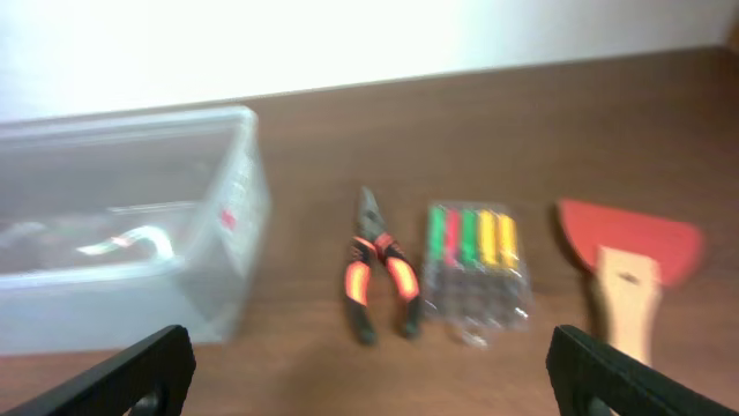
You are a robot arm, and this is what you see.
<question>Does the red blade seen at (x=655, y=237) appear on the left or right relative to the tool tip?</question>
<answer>Right, that's it.</answer>
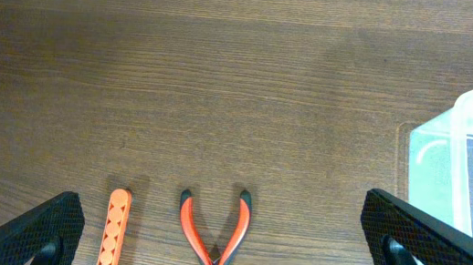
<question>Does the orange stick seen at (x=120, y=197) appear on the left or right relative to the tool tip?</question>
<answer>Left, that's it.</answer>
